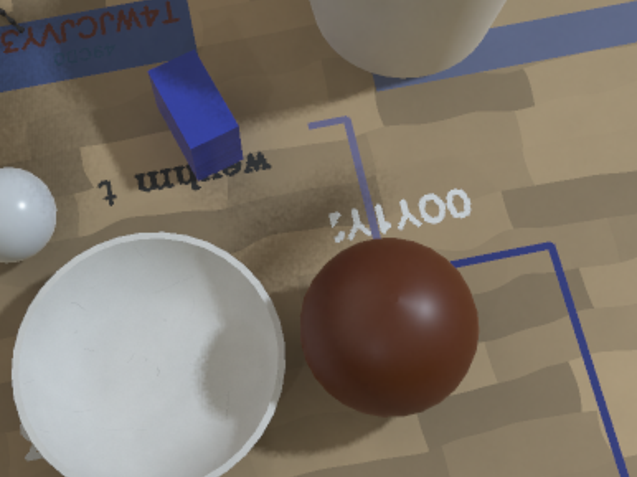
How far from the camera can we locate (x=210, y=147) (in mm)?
514

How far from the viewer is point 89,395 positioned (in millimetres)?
496

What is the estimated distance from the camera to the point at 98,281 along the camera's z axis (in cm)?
50.4

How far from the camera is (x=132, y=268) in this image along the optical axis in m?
0.506

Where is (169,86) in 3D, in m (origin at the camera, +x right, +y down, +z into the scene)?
(-0.068, -0.069, 0.518)

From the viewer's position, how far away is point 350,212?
20.95 inches

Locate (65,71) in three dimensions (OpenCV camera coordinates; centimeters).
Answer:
(-12.6, -8.3, 56.0)

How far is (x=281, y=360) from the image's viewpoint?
478mm

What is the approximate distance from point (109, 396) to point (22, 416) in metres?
0.041

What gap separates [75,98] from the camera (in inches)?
21.83

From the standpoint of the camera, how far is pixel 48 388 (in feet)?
1.600

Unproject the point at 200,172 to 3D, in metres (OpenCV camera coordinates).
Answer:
(-0.055, -0.031, 0.531)

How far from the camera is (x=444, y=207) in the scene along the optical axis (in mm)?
533

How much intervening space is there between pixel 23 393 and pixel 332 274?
13.9 centimetres
